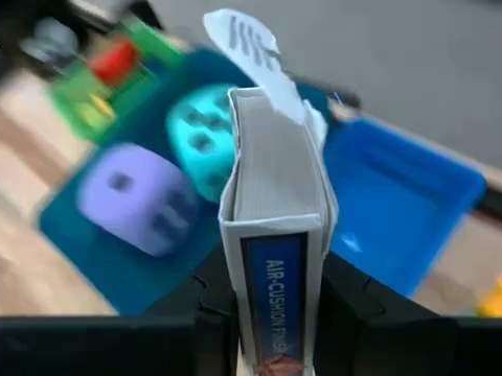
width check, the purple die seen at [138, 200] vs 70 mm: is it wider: yes
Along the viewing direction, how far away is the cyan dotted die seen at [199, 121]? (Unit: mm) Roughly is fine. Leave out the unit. 312
